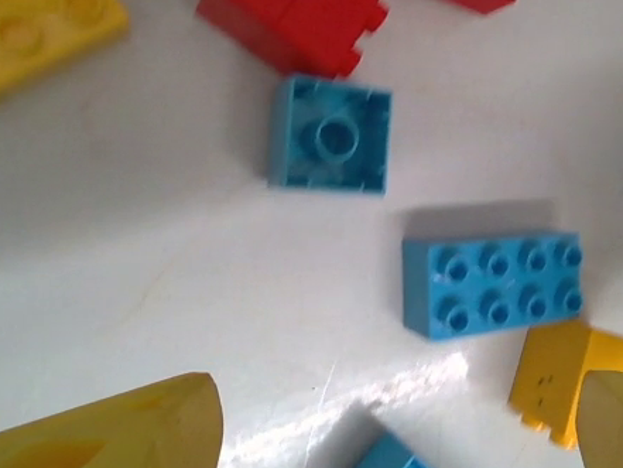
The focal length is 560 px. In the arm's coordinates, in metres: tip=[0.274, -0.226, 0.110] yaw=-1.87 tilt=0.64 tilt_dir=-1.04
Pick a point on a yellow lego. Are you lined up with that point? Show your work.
Yellow lego: pixel (26, 3)
Going straight down, the gripper lands at: (269, 310)
Gap right in the image ≈ -0.062 m
Gap up in the image ≈ 0.081 m
Image right, in the arm's axes = (cos(yaw), sin(yaw)) = (cos(-1.87), sin(-1.87)) = (-0.295, -0.956)
Image up, in the arm's axes = (-sin(yaw), cos(yaw)) = (0.956, -0.295)
Move = gap right × image right + gap up × image up = -0.062 × (-0.295, -0.956) + 0.081 × (0.956, -0.295) = (0.096, 0.035) m
New position = tip + move = (0.274, -0.226) + (0.096, 0.035) = (0.370, -0.191) m
Distance to move = √(0.096² + 0.035²) = 0.102 m
Lined up (within 0.02 m)? 0.102 ≥ 0.02, so no
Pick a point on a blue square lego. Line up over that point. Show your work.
Blue square lego: pixel (329, 127)
Going straight down, the gripper lands at: (269, 310)
Gap right in the image ≈ 0.014 m
Gap up in the image ≈ 0.056 m
Image right, in the arm's axes = (cos(yaw), sin(yaw)) = (cos(-1.87), sin(-1.87)) = (-0.295, -0.956)
Image up, in the arm's axes = (-sin(yaw), cos(yaw)) = (0.956, -0.295)
Move = gap right × image right + gap up × image up = 0.014 × (-0.295, -0.956) + 0.056 × (0.956, -0.295) = (0.049, -0.030) m
New position = tip + move = (0.274, -0.226) + (0.049, -0.030) = (0.323, -0.256) m
Distance to move = √(0.049² + (-0.030)²) = 0.057 m
Lined up before the move (within 0.02 m)? 0.057 ≥ 0.02, so no
